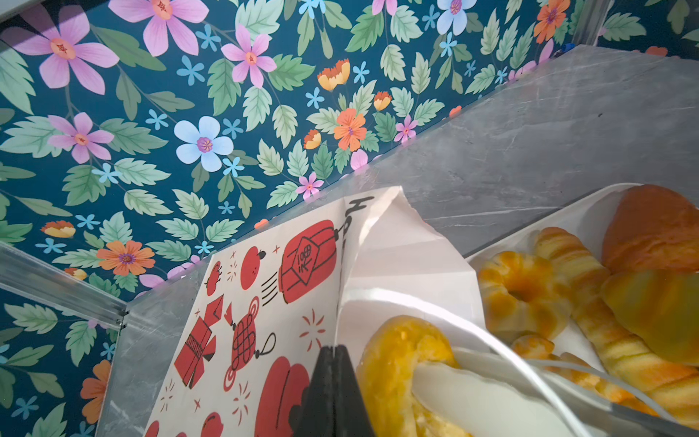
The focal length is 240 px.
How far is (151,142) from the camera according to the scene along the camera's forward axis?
1.248 feet

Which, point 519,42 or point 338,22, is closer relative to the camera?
point 338,22

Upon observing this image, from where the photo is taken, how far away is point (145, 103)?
1.153ft

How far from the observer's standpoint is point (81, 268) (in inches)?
17.68

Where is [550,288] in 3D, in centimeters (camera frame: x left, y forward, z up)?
(-21.5, 24.4, -6.2)

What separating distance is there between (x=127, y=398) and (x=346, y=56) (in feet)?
2.02

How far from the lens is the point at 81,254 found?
43.5 centimetres

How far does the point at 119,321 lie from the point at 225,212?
313 mm

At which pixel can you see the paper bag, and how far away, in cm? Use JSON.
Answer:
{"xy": [265, 302], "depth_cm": 16.1}

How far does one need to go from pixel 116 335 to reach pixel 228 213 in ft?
1.11

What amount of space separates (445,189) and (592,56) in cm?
44.8

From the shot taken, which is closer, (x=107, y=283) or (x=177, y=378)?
(x=177, y=378)

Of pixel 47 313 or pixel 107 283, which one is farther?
pixel 107 283

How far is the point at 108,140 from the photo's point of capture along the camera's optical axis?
35.8cm

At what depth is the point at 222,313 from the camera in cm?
20.5

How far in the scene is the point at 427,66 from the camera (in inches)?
18.95

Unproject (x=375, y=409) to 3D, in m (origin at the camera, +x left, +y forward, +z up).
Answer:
(-0.017, 0.104, -0.075)

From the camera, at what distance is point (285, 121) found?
1.444 ft
